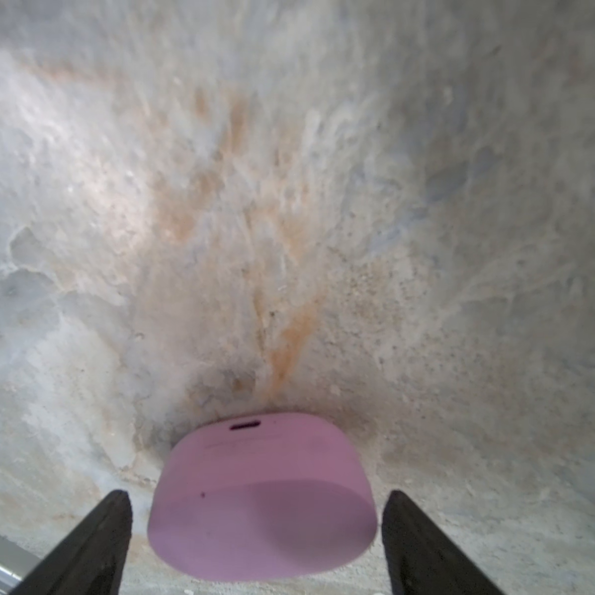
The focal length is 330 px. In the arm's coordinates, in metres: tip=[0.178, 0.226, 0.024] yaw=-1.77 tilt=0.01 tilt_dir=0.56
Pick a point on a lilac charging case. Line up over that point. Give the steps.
Lilac charging case: at (255, 453)
Spot straight below the gripper: (253, 505)
Gap right in the image: about 0.000 m
Gap up in the image: about 0.022 m
Image right, in the arm's axes = (cos(yaw), sin(yaw)) = (cos(-1.77), sin(-1.77)) = (-0.198, -0.980)
Image up, in the arm's axes = (-sin(yaw), cos(yaw)) = (0.980, -0.198)
Move = gap right * image right + gap up * image up = 0.000 * (-0.198, -0.980) + 0.022 * (0.980, -0.198) = (0.022, -0.004) m
Goal = tip + move = (0.178, 0.226) + (0.022, -0.004) = (0.200, 0.222) m
Distance to move = sqrt(0.022^2 + (-0.004)^2) = 0.022 m
Lined up to begin with (within 0.02 m)? 0.022 >= 0.02, so no
